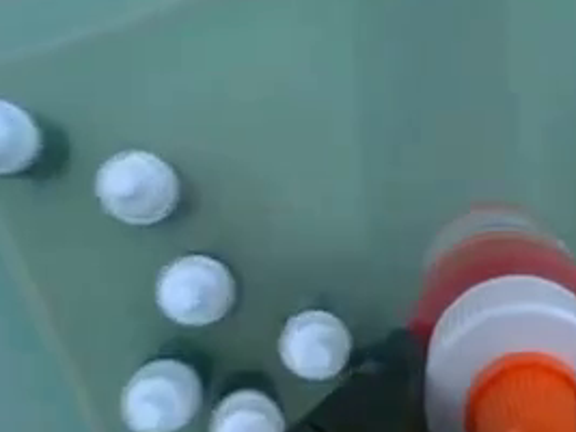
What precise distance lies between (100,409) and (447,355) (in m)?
0.158

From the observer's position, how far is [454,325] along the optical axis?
0.089 metres

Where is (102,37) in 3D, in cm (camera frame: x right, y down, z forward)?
(-5.2, -5.1, 22.0)

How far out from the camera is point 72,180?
0.721 ft

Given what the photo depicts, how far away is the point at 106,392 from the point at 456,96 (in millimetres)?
140

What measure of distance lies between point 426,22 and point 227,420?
0.134 m

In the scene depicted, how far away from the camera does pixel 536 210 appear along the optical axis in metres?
0.221

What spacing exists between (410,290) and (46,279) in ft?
0.354

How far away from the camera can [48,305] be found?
0.220m

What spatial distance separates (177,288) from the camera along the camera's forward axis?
0.606 ft

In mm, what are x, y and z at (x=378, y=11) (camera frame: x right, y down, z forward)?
(29, -64, 220)

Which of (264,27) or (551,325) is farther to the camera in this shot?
(264,27)

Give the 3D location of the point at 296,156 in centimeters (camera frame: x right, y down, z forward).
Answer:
(0.4, -1.8, 21.9)

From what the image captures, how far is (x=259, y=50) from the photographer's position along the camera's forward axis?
0.720 feet

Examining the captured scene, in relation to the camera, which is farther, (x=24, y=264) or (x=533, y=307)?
(x=24, y=264)

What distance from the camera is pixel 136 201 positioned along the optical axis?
182 millimetres

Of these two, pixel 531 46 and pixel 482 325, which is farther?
pixel 531 46

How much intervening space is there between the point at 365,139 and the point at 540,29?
69 millimetres

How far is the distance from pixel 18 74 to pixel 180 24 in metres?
0.047

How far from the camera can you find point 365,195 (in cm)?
22.0

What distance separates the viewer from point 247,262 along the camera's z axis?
219 mm
